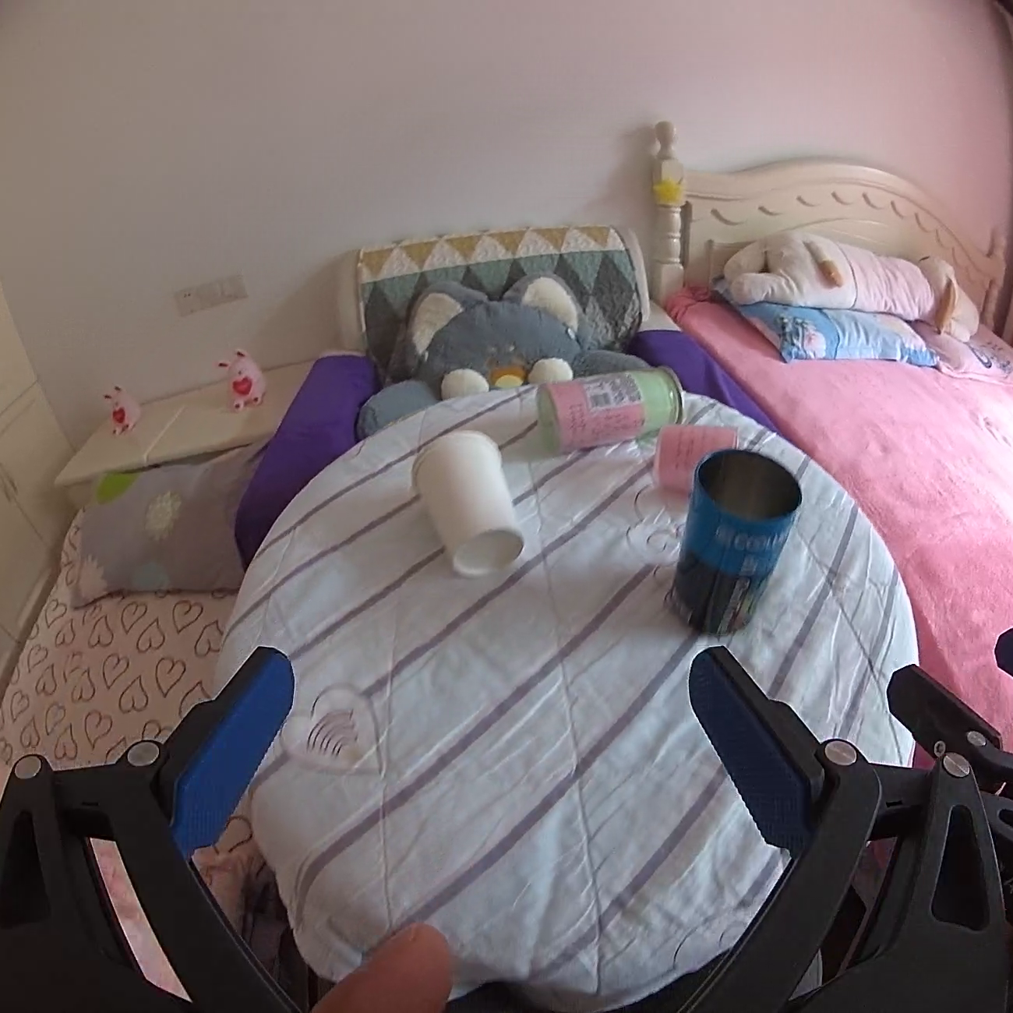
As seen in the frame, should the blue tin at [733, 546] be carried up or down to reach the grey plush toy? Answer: up
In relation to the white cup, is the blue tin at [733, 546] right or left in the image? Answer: right
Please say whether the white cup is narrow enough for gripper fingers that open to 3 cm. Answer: no
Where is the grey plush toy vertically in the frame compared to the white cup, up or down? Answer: up
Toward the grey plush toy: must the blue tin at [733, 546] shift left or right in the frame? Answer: left
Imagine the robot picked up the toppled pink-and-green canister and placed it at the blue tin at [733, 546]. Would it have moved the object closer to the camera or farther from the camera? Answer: closer
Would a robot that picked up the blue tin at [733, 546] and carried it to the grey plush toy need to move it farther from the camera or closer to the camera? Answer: farther
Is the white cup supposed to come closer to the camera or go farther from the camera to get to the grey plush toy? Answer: farther
